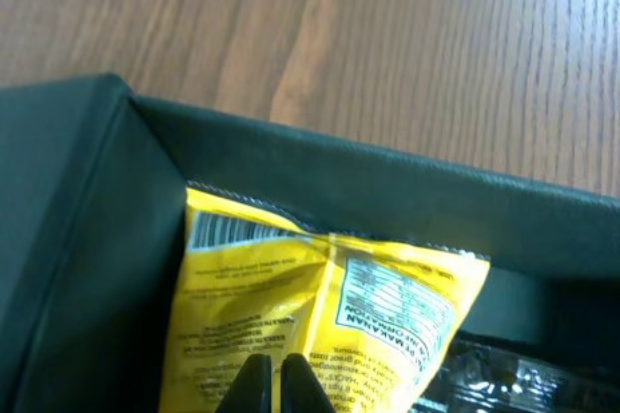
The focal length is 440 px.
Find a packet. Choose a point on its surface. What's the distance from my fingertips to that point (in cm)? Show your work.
Where the fingertips would meet: pixel (269, 375), depth ≈ 9.5 cm
Packet: pixel (352, 301), depth ≈ 11.9 cm
Ahead = object depth - fingertip depth = 11.9 - 9.5 = 2.4 cm
Right of the fingertips ≈ 2.2 cm
Down from the fingertips ≈ -1.2 cm
Distance = √(ahead² + right² + down²) = √(2.4² + 2.2² + (-1.2)²) = 3.5 cm
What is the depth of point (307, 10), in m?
0.205
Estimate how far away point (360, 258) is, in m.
0.125
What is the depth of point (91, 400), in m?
0.113
